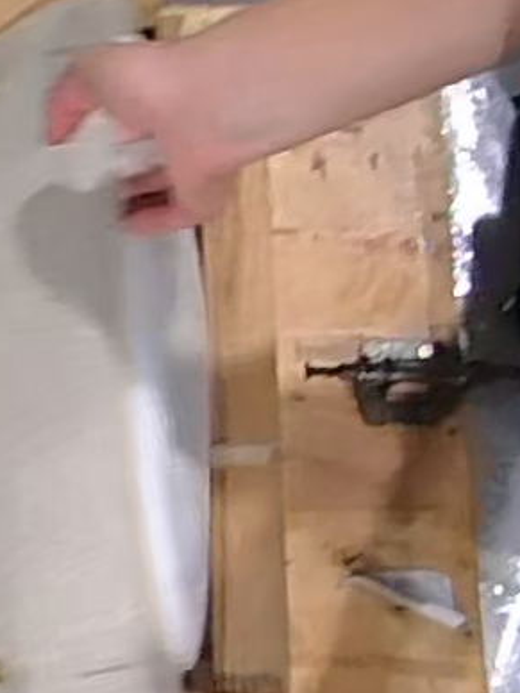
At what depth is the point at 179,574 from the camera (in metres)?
0.632

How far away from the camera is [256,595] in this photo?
27.40 inches

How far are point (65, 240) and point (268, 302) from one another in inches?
6.65

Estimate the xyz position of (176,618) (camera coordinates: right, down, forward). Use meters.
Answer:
(-0.045, 0.147, 0.616)

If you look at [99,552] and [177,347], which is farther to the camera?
[177,347]

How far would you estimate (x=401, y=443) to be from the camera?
76.4 centimetres

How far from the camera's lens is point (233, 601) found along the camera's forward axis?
2.265 ft

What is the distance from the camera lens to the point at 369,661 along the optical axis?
72.5 centimetres

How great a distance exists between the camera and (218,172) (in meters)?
0.526

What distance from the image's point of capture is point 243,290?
2.444ft

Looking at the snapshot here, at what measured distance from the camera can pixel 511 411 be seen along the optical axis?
0.780 meters

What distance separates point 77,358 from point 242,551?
6.69 inches

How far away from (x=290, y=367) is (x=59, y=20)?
0.270 m

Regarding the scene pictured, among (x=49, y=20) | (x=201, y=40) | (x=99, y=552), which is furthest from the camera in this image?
(x=49, y=20)

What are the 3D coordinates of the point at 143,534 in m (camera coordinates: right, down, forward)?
(-0.063, 0.103, 0.622)

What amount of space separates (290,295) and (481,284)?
0.133 meters

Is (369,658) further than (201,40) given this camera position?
Yes

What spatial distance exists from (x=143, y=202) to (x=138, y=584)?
213 mm

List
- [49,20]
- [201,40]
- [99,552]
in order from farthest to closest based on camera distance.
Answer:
[49,20] > [99,552] > [201,40]

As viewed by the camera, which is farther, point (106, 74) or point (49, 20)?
point (49, 20)

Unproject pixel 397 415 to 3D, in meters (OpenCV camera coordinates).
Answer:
(0.091, 0.046, 0.771)

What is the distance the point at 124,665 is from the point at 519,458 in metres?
0.317

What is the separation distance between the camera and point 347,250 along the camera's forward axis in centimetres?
79.4
